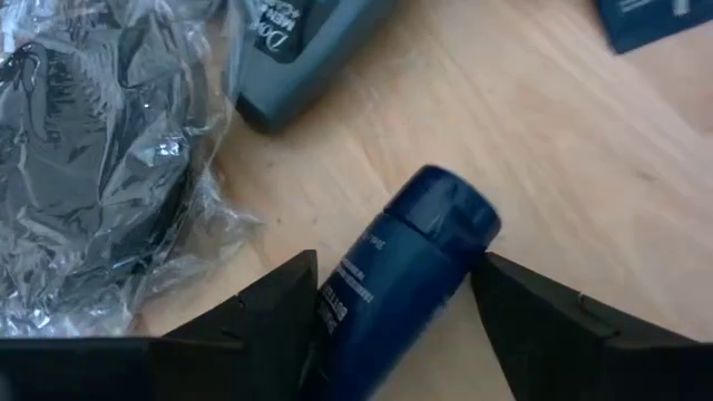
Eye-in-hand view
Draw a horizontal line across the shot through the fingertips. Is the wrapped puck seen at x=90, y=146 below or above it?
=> above
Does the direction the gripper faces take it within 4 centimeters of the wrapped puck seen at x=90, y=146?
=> no
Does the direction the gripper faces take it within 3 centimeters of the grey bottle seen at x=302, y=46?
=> no
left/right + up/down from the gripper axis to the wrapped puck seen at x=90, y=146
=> 3.6 inches left, 1.3 inches up
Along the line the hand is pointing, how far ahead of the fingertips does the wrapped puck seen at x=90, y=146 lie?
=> 0.4 inches
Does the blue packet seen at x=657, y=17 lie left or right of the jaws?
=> right
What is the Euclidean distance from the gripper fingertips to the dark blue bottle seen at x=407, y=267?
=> 1.0 inches
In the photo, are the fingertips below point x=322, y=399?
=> no
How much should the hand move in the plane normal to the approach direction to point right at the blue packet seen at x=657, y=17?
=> 3.3 inches right, 2.8 inches up
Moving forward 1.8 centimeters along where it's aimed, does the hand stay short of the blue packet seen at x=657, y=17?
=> yes
